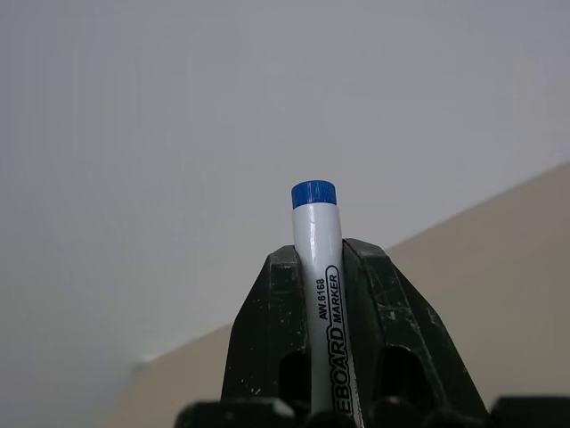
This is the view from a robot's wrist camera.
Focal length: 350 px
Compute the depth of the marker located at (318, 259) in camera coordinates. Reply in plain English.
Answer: From the viewpoint of this photo, the marker located at (318, 259) is 91 mm away.
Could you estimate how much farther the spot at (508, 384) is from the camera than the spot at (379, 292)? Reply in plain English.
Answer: Along the optical axis, the spot at (508, 384) lies beyond the spot at (379, 292) by 194 mm.
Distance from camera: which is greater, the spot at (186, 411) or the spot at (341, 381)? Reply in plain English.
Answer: Between the spot at (186, 411) and the spot at (341, 381), the one lying at greater depth is the spot at (341, 381).
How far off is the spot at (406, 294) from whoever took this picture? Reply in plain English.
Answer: Looking through the camera, the spot at (406, 294) is about 70 mm away.
